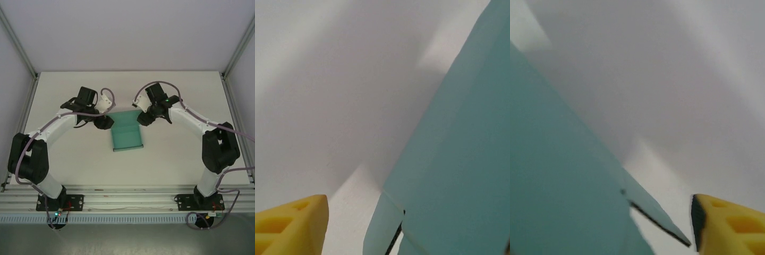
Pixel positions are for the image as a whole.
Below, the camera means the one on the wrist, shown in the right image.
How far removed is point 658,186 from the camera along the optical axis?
20.3 centimetres

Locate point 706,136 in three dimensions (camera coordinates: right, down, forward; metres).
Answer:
(0.071, 0.010, 0.210)

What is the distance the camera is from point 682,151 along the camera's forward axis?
20.7cm

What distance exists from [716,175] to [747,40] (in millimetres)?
151

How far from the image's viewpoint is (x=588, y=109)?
205mm

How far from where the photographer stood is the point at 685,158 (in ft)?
0.679

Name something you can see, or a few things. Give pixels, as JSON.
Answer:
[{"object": "teal card", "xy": [532, 174]}]

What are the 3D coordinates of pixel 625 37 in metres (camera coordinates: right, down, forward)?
(-0.012, -0.093, 0.213)

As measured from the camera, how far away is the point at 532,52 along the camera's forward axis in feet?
0.676

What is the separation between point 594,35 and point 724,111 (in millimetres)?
156

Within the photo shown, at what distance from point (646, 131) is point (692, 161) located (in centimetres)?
5.5

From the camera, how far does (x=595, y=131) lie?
204 millimetres

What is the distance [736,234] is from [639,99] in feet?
0.533

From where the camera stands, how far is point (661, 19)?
0.713 ft

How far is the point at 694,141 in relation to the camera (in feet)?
0.686
